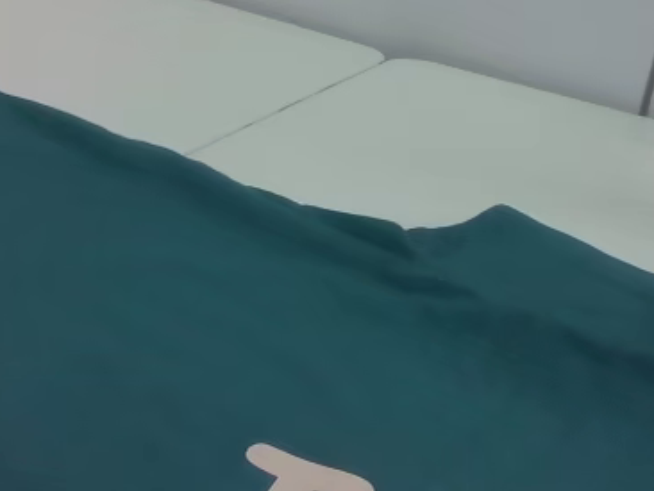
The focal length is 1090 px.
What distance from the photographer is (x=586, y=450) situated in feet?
1.329

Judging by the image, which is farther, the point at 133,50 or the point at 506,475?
the point at 133,50

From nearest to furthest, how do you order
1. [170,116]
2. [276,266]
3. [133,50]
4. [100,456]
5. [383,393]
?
[100,456], [383,393], [276,266], [170,116], [133,50]

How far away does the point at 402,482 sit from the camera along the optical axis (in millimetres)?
376

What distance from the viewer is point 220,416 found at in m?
0.394

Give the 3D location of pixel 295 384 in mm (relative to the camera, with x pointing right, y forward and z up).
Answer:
(-12, 420, -53)

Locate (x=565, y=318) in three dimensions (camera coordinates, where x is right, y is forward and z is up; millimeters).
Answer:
(103, 481, -32)

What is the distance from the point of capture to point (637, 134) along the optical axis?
0.749 m

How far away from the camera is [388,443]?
1.294 feet

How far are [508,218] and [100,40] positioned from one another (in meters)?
0.357

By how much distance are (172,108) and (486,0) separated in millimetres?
278

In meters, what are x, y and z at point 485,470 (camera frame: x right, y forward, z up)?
(0.055, 0.389, -0.079)

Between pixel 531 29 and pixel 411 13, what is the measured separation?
0.313 ft

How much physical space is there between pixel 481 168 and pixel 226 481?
0.342m

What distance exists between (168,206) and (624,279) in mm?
222

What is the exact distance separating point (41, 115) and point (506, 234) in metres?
0.267

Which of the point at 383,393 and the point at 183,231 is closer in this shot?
the point at 383,393

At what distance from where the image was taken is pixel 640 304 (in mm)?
507

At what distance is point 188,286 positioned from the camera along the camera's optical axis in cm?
47.2

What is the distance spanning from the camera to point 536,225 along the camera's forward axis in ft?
1.858

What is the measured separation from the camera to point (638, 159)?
2.313 feet

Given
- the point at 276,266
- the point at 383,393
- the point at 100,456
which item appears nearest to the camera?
the point at 100,456
